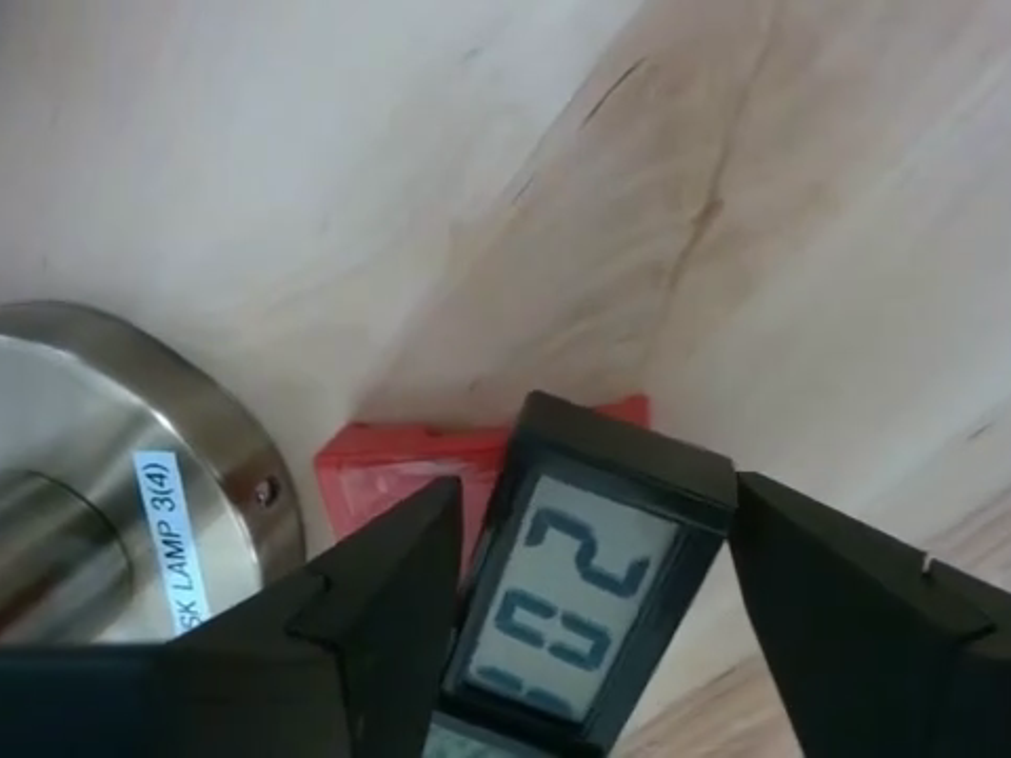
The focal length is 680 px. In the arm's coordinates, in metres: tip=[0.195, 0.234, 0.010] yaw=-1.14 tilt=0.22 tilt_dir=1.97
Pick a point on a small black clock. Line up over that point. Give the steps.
Small black clock: at (569, 590)
Spot straight below the gripper: (604, 505)
Error right in the picture ≈ -0.003 m
Error up in the picture ≈ -0.007 m
Picture right, in the arm's axes = (cos(yaw), sin(yaw)) = (cos(-1.14), sin(-1.14)) = (0.418, -0.909)
Picture up, in the arm's axes = (-sin(yaw), cos(yaw)) = (0.909, 0.418)
Move = error right × picture right + error up × picture up = -0.003 × (0.418, -0.909) + (-0.007) × (0.909, 0.418) = (-0.008, 0.000) m
Target = tip + move = (0.195, 0.234) + (-0.008, 0.000) = (0.187, 0.234) m
Distance to move = √((-0.008)² + 0.000²) = 0.008 m
Lined up to begin with (within 0.02 m)? 0.008 < 0.02, so yes
